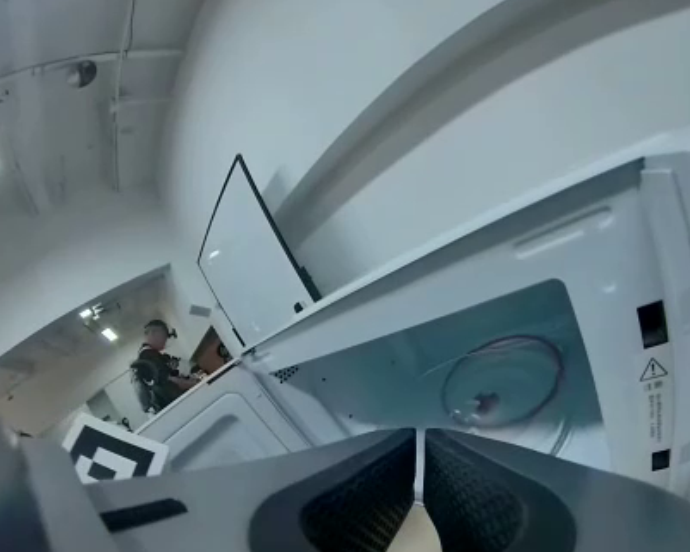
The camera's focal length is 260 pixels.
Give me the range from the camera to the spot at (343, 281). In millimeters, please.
1392 millimeters
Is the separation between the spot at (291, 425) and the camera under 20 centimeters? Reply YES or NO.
NO
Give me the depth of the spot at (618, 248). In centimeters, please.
6.1 centimeters
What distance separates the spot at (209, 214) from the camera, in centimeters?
194.7 centimeters
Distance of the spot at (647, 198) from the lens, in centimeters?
4.8 centimeters
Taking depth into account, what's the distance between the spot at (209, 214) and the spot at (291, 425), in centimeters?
202.2 centimeters
